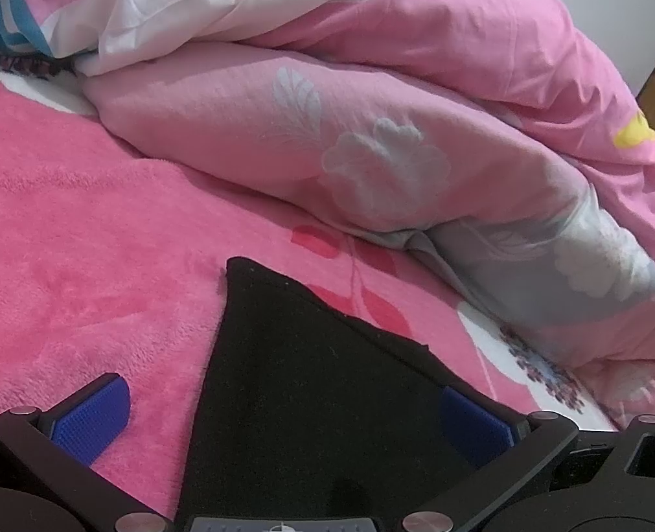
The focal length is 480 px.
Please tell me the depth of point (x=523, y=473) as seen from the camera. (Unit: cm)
It's roughly 7.4 centimeters from the lens.
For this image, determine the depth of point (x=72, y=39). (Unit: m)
Approximately 0.282 meters.
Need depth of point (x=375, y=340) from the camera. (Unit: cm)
Its depth is about 26.5 centimeters.
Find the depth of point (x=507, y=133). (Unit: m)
Somewhere near 0.359 meters.
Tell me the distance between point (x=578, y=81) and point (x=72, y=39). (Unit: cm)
About 41.2 centimeters apart.
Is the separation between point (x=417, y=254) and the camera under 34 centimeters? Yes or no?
No.
